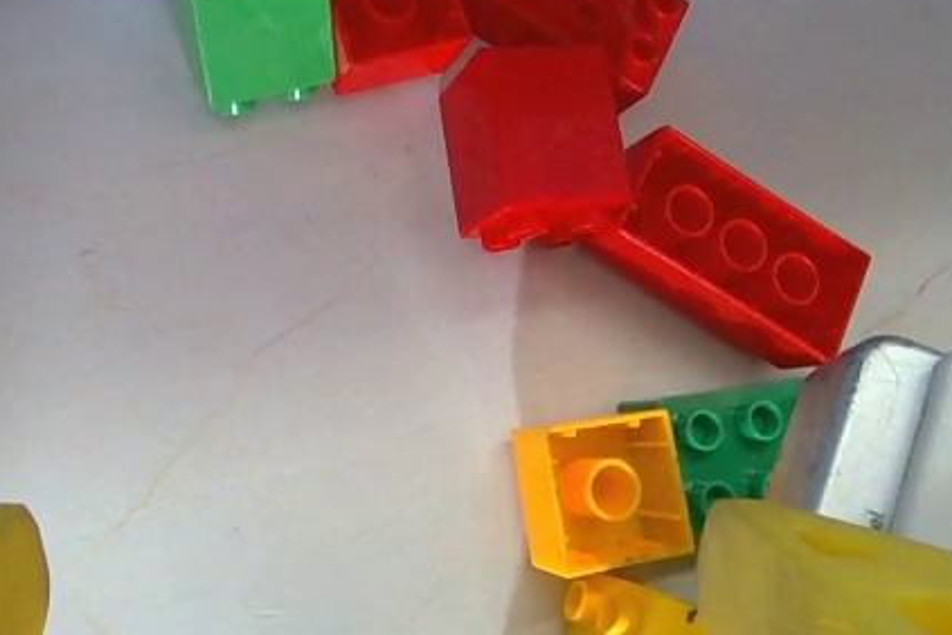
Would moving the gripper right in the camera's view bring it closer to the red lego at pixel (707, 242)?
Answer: yes
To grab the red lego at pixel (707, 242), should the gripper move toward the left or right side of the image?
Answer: right
